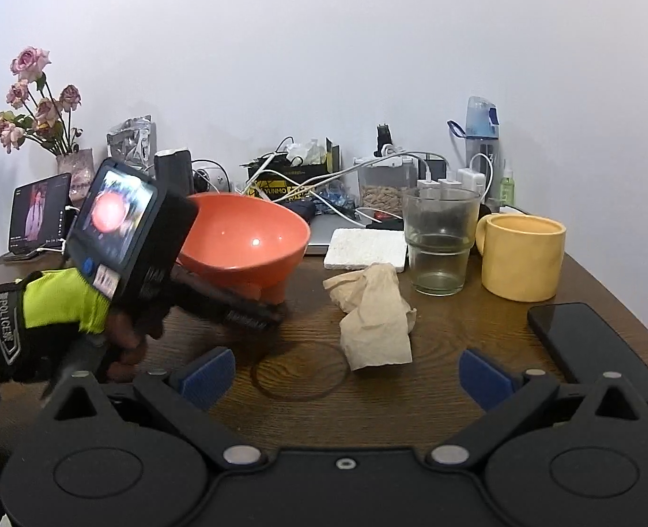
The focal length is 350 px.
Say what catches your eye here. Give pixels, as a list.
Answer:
- wooden table (478,330)

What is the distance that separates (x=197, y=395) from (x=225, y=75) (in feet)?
2.934

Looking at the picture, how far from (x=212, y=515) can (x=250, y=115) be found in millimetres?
891

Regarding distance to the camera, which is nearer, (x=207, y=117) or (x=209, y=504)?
(x=209, y=504)

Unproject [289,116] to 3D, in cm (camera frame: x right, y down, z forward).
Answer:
(-8.6, -35.4, 79.9)

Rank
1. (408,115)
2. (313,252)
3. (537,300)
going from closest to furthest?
1. (537,300)
2. (313,252)
3. (408,115)

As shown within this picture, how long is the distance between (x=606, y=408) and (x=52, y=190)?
1.061 meters

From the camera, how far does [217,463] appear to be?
0.054 meters

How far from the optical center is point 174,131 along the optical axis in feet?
2.847

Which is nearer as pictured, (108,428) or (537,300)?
(108,428)

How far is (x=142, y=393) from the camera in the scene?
7.6 cm

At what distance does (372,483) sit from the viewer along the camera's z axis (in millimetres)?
49

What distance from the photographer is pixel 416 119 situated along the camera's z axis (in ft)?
2.437

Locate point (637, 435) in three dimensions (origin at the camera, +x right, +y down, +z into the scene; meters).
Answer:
(0.065, 0.035, 0.045)

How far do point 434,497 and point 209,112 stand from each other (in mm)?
951

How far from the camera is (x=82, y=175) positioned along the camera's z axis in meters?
0.871

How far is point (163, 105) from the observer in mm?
848

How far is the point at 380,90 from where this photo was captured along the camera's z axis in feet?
2.424
